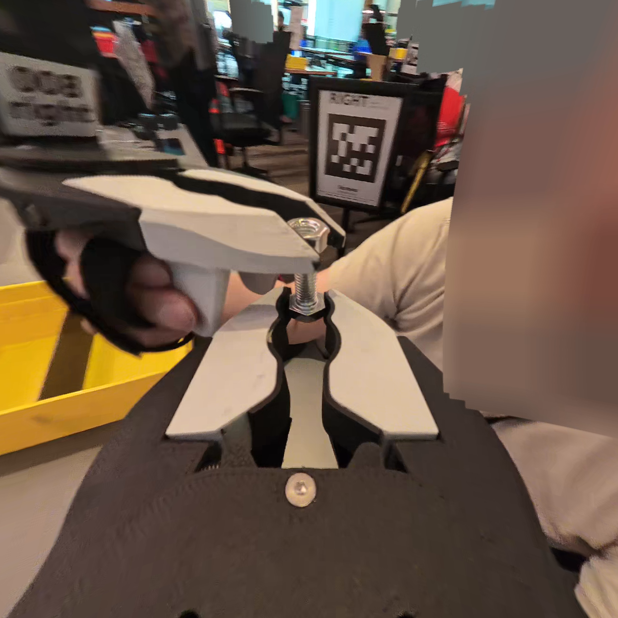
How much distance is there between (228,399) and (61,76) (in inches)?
6.54

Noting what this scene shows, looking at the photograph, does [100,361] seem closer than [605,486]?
No

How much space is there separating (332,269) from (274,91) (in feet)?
7.013

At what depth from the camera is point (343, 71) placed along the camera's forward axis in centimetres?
435.8

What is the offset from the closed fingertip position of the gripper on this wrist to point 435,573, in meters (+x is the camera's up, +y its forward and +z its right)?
(-0.050, -0.104, 0.020)

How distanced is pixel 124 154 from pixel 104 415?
1.086ft

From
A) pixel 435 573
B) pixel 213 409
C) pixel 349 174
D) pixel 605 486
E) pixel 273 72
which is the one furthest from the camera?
pixel 273 72

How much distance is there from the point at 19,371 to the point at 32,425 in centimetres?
16.7

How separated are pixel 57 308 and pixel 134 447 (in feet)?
1.645

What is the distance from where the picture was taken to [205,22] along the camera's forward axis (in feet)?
4.311

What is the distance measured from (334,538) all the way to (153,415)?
52 millimetres

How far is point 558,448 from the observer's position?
24.0cm

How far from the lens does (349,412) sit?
0.224 ft

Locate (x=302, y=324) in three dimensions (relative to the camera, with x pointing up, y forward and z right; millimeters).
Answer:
(-23, 385, -10)

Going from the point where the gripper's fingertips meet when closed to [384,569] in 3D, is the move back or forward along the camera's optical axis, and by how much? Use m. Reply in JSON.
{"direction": "back", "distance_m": 0.103}

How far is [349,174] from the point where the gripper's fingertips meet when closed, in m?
0.724

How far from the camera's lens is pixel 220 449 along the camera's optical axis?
0.206ft

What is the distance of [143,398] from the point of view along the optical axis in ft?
0.237

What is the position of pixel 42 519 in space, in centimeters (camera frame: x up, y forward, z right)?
(-22.7, 27.9, -28.7)

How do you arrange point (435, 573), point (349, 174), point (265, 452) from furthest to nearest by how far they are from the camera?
point (349, 174) → point (265, 452) → point (435, 573)

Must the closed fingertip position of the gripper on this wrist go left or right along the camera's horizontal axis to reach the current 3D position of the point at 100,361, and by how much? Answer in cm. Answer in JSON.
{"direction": "left", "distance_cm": 32.7}

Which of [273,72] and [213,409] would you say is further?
[273,72]

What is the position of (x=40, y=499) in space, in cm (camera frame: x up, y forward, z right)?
(-21.3, 29.1, -30.1)

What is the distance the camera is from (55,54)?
0.113 m

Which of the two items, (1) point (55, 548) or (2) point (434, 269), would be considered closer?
(1) point (55, 548)

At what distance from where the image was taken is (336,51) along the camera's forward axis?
179.94 inches

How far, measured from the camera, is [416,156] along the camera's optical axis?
1.484 m
